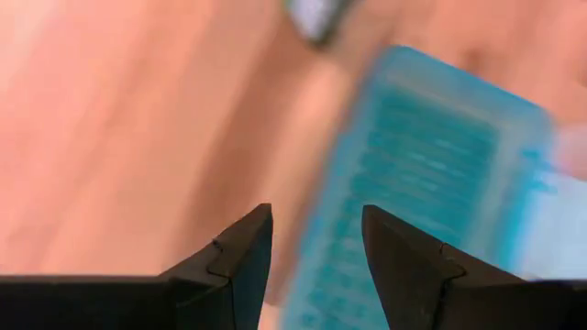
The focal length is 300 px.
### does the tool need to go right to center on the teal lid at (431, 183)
yes

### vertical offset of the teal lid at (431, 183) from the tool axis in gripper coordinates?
3.5 cm down

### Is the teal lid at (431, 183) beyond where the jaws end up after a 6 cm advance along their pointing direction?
yes

